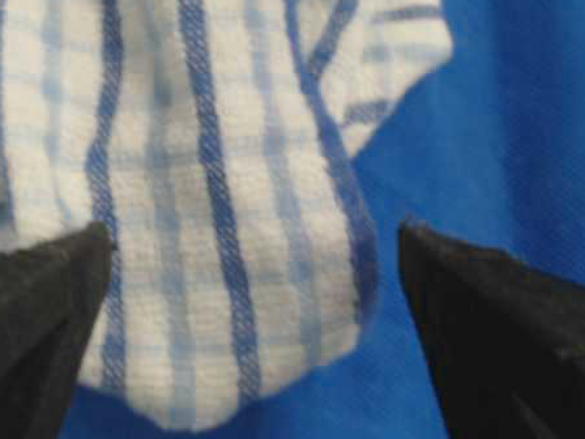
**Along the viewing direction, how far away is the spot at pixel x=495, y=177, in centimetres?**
The camera is 21.6 cm from the spot at pixel x=495, y=177.

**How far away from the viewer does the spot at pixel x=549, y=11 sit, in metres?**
0.226 m, roughly.

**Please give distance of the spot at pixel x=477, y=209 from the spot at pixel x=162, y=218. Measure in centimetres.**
They're about 8.8 cm apart.

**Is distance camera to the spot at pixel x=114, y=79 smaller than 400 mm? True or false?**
true

